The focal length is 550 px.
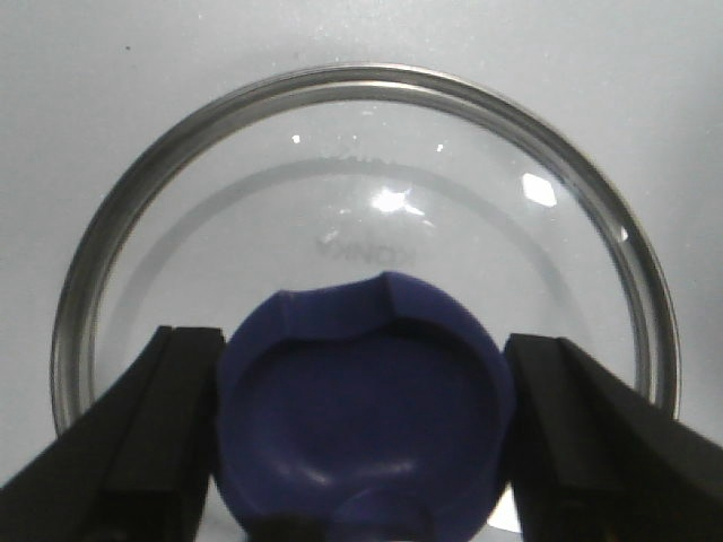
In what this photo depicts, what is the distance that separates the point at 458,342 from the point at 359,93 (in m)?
0.10

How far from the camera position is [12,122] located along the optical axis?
185 millimetres

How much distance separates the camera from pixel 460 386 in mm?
96

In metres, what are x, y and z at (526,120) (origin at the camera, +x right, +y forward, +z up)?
(0.049, 0.166, 0.038)

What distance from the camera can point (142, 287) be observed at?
0.612 feet

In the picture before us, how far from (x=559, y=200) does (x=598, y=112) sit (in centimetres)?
3.3

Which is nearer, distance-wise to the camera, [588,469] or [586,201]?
[588,469]

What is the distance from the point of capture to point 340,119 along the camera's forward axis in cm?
18.8

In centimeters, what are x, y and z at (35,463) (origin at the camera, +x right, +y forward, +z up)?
(-4.2, 7.2, -2.8)

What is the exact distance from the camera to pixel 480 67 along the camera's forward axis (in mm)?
190

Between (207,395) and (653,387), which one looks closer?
(207,395)

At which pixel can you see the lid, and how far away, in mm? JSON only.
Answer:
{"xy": [362, 192], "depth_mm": 189}

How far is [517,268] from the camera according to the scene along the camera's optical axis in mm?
190

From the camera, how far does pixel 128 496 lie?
72mm

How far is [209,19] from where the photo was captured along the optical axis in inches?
7.37

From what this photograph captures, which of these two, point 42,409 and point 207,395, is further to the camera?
point 42,409

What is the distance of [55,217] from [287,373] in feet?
0.43
